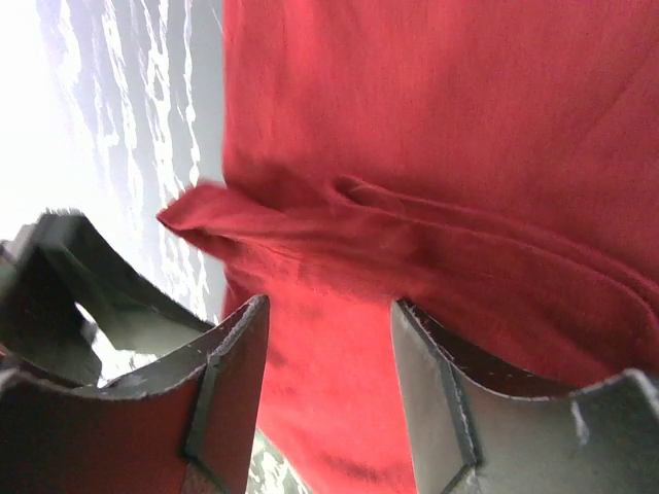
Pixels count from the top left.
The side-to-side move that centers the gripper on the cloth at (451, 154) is 3.8 centimeters right.
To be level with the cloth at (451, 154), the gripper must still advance 2.1 centimeters.
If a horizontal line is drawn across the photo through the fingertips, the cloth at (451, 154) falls above it.
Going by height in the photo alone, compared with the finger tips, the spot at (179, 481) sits lower.
